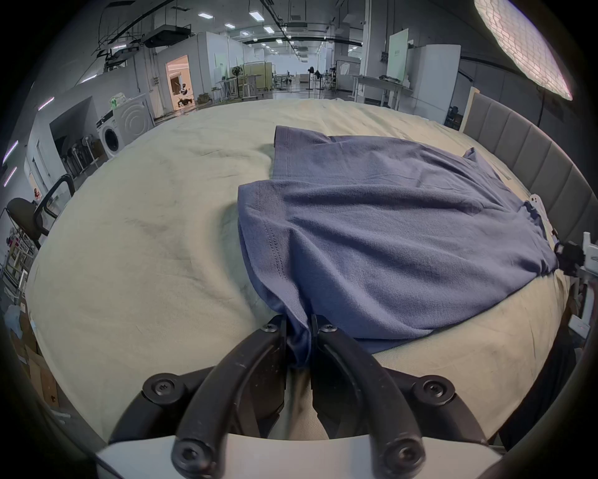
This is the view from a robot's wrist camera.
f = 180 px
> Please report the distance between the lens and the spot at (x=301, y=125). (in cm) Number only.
34.7
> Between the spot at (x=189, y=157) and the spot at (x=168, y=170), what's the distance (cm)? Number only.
4.7
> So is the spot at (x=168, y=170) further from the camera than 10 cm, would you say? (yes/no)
yes
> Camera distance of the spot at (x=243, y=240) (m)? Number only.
0.128
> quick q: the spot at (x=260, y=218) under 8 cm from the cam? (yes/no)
no
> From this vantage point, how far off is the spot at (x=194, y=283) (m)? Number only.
0.117
